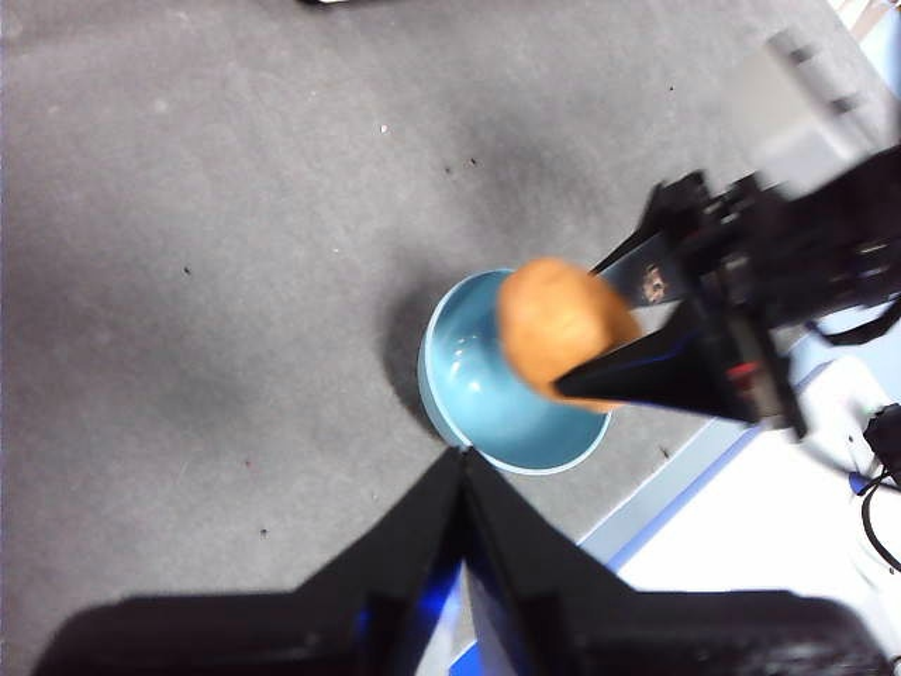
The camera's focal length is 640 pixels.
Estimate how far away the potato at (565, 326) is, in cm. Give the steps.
Actual size ≈ 6.2 cm
Edge pixels: (546, 396), (582, 270)
Apparent size = √((582 - 546)² + (396 - 270)²) = 131 px
Depth = focal length · actual size / apparent size = 640 · 6.2 / 131 = 30.3 cm
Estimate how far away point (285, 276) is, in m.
0.375
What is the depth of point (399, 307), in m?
0.400
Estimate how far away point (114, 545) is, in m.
0.296
